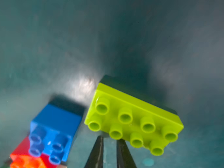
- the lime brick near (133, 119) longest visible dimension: 6 centimeters
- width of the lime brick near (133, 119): 3 centimeters
